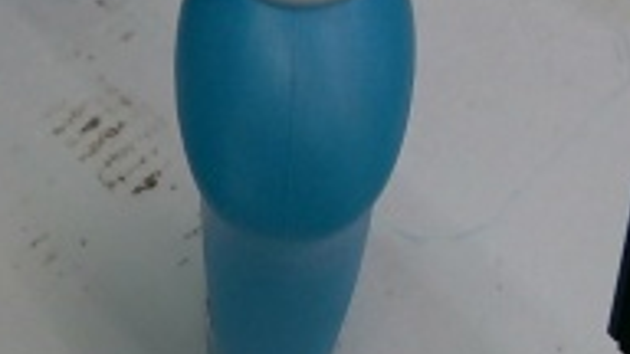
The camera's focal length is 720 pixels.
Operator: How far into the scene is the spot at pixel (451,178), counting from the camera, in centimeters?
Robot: approx. 33.6 cm
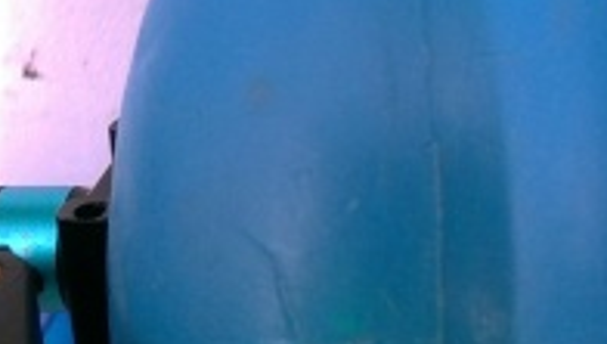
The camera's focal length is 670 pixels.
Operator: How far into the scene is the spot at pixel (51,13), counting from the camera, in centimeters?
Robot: approx. 28.4 cm
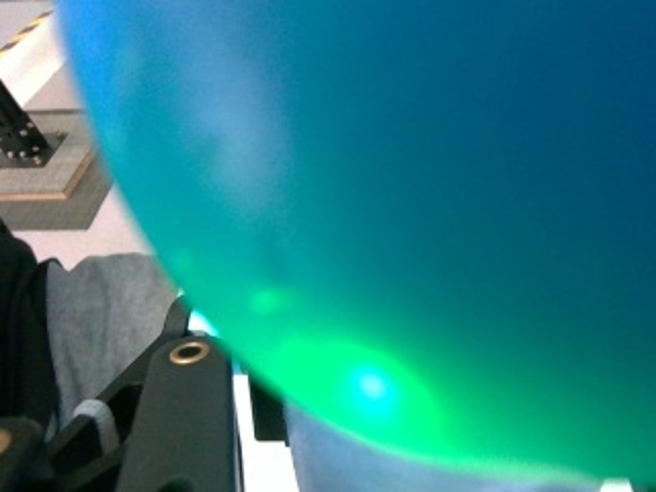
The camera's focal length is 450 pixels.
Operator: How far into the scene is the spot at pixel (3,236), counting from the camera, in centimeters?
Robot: approx. 38.8 cm
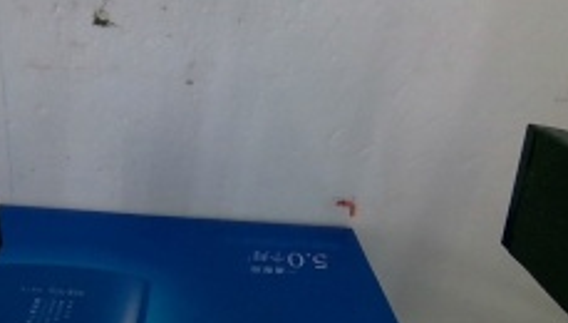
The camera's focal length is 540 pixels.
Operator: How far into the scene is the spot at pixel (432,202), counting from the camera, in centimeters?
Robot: approx. 26.3 cm
